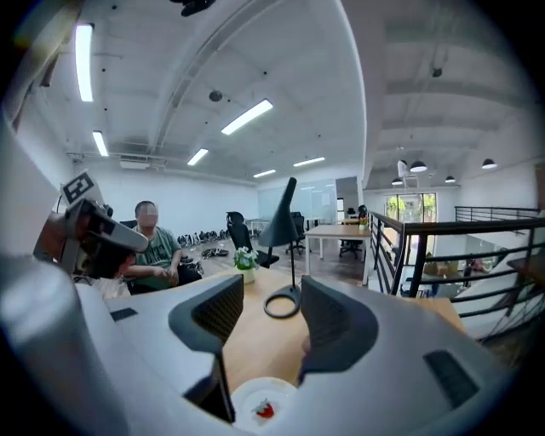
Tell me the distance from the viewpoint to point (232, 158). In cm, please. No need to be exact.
~544 centimetres
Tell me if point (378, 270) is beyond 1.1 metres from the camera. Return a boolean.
true
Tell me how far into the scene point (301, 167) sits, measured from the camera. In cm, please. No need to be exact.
~560 centimetres
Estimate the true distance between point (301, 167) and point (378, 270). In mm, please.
~5121 millimetres
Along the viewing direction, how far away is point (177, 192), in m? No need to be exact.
~4.22 metres
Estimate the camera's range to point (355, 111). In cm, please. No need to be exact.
~246 centimetres
